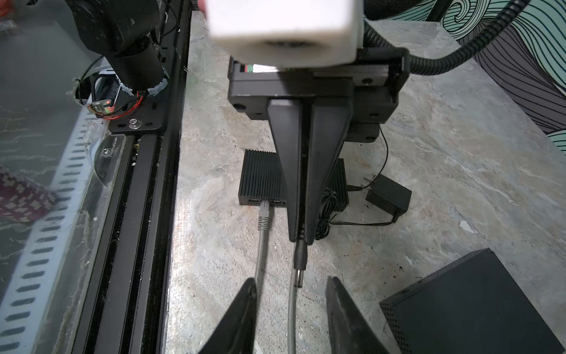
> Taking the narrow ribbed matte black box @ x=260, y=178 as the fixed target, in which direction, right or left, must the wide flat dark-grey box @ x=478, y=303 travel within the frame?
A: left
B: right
A
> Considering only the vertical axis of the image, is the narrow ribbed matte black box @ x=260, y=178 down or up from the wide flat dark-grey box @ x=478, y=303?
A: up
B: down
A
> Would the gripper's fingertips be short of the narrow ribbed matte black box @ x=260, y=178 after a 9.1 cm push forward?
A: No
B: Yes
B
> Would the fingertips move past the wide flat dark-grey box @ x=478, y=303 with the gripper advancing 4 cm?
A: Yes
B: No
B
